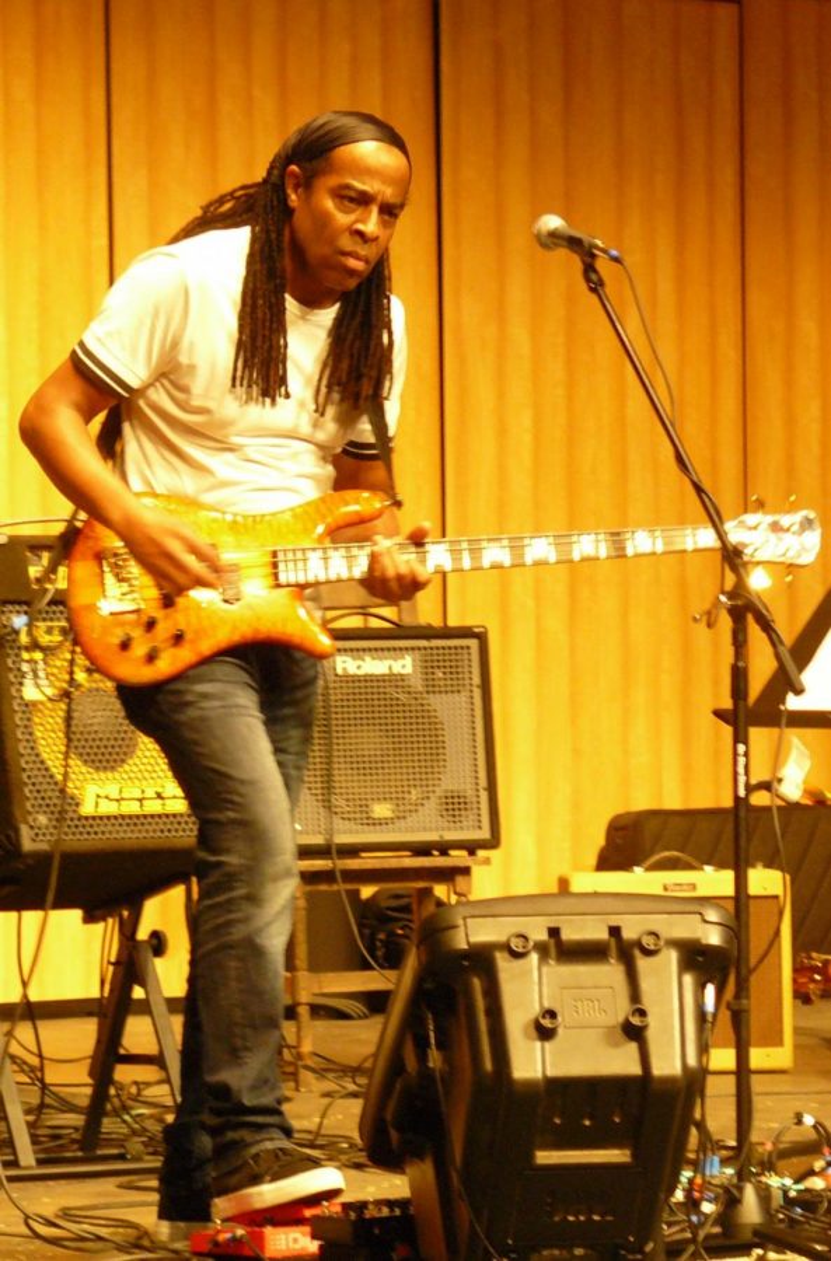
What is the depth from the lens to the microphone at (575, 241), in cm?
531.6
